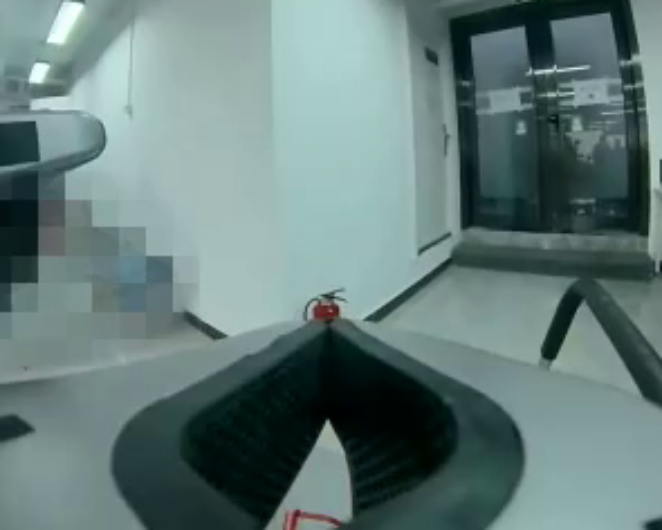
At what distance from the camera does pixel (198, 266) appear?
Approximately 2.0 m
I'd like to know which is nearer the camera: pixel (366, 144) or pixel (438, 196).
Pixel (366, 144)
ok so pixel (120, 198) and pixel (288, 88), which one is further away from the camera in this shot
Pixel (120, 198)
